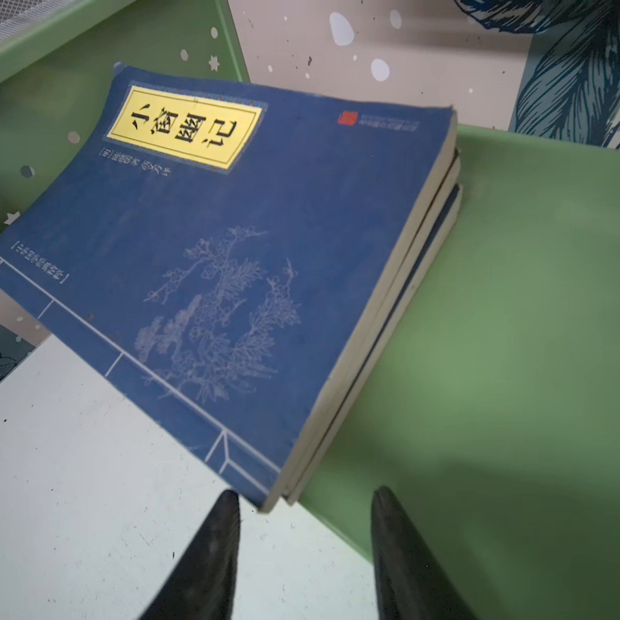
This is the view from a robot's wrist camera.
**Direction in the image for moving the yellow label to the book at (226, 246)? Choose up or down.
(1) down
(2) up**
(1) down

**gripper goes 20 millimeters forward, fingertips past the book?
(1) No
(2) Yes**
(1) No

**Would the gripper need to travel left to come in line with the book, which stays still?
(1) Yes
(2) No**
(1) Yes

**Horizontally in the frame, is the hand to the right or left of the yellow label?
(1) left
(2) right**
(2) right

